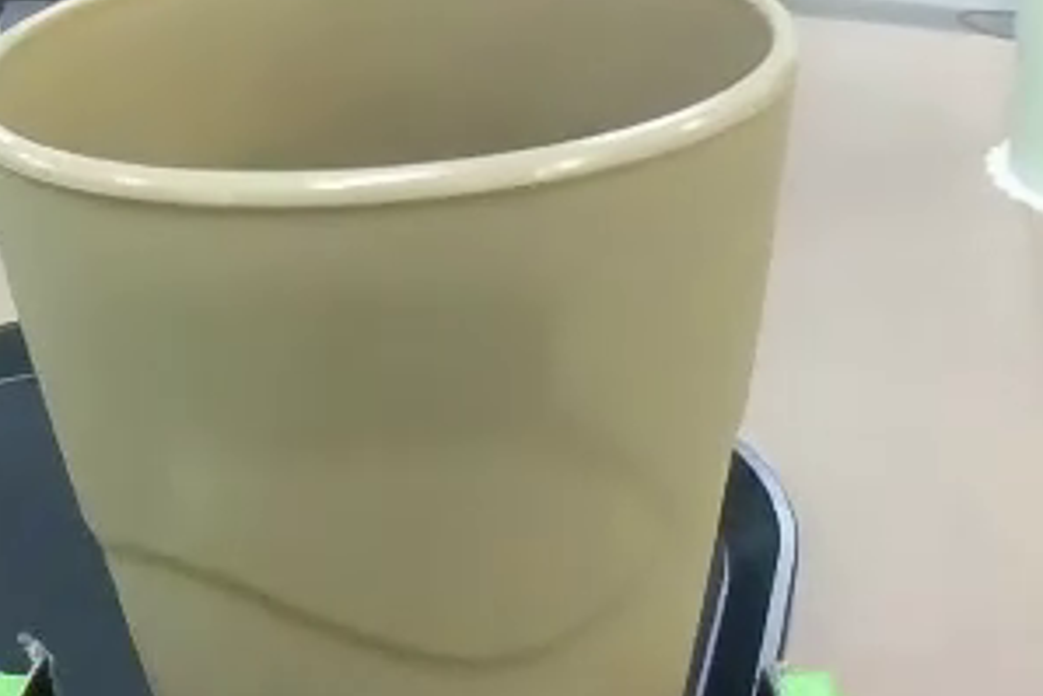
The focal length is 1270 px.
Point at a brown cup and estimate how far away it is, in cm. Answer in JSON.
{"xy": [386, 225], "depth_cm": 8.9}
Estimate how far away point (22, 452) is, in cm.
34.1
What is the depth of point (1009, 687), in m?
0.24
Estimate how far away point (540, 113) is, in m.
0.16
